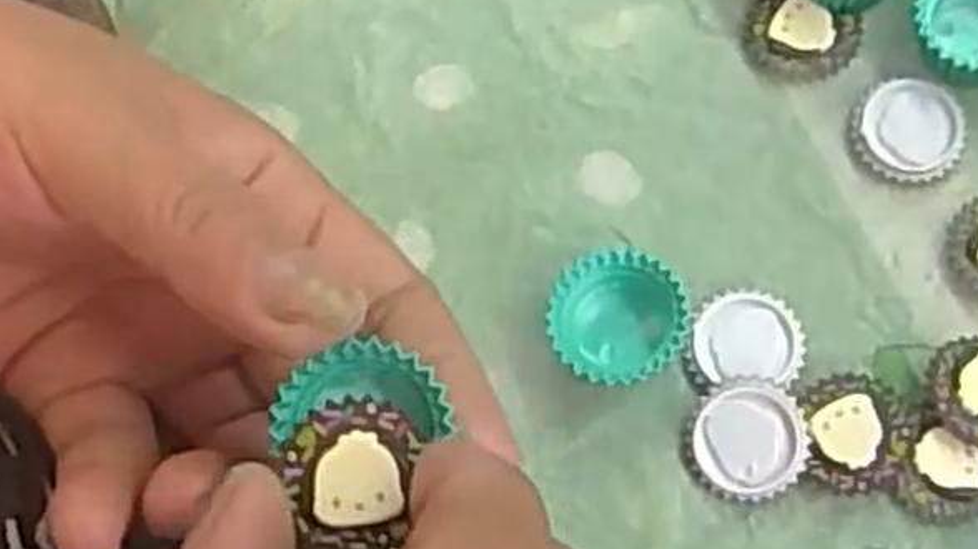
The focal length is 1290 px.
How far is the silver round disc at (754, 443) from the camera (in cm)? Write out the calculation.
Opposite edges: (685, 443), (809, 443)
Actual span ≈ 2.9 cm
Span in pixels = 809 - 685 = 124 px
Depth = focal length * actual span / span in pixels = 1290 * 2.9 / 124 = 30.2 cm
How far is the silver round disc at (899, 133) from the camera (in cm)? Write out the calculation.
Opposite edges: (846, 132), (966, 132)
Actual span ≈ 3.0 cm
Span in pixels = 966 - 846 = 120 px
Depth = focal length * actual span / span in pixels = 1290 * 3.0 / 120 = 32.2 cm
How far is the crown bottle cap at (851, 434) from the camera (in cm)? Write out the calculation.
Opposite edges: (852, 374), (852, 495)
Actual span ≈ 2.8 cm
Span in pixels = 495 - 374 = 121 px
Depth = focal length * actual span / span in pixels = 1290 * 2.8 / 121 = 29.9 cm
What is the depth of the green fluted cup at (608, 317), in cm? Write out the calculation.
Opposite edges: (544, 317), (690, 317)
Actual span ≈ 3.4 cm
Span in pixels = 690 - 544 = 146 px
Depth = focal length * actual span / span in pixels = 1290 * 3.4 / 146 = 30.0 cm
